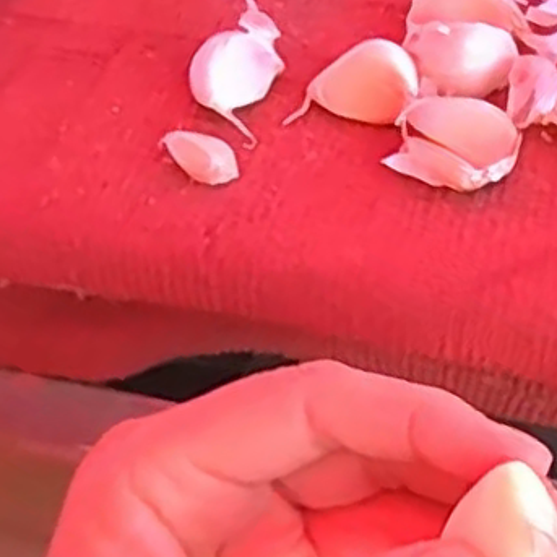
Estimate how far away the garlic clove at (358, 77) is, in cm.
27.9
